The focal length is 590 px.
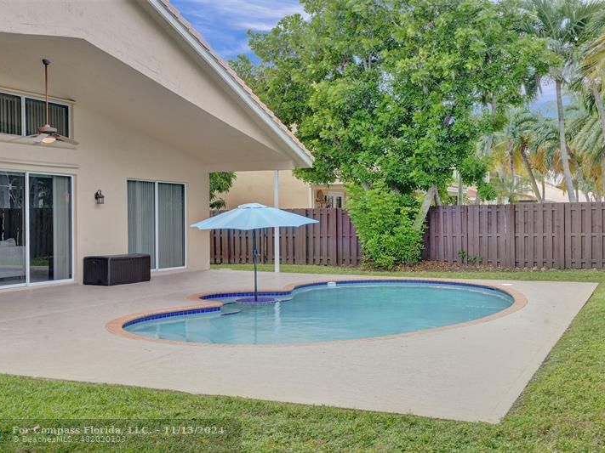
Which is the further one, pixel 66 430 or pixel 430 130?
pixel 430 130

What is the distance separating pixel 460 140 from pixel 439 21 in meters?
3.27

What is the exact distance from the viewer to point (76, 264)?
1303cm

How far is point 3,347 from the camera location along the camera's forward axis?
6.96 m

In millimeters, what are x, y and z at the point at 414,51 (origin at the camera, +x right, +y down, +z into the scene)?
(3177, -4957, 16718)

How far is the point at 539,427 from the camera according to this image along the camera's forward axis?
4.14m

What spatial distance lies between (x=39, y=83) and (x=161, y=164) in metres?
4.17

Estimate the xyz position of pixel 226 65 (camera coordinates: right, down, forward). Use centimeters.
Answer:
(-161, -343, 1262)

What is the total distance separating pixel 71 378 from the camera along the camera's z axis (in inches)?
217

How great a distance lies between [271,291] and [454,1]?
967cm

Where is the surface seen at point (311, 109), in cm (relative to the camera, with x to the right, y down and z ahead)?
(29, -392, 1976)

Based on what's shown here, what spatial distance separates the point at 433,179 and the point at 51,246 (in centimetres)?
1003

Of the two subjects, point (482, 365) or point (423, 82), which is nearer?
point (482, 365)

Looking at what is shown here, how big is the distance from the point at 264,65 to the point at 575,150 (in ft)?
64.3

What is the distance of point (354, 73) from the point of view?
17742 mm

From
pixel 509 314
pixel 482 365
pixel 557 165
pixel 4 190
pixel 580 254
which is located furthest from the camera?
pixel 557 165

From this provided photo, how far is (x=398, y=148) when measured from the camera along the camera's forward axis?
1667 cm

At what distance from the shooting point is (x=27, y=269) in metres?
11.9

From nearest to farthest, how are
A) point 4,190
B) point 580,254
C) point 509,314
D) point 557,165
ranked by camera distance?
point 509,314
point 4,190
point 580,254
point 557,165

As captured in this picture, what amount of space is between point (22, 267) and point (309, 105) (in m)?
10.1

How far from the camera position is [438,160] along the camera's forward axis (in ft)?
54.0

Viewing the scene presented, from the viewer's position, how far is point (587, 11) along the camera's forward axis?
19483 mm

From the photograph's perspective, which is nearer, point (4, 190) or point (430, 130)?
point (4, 190)
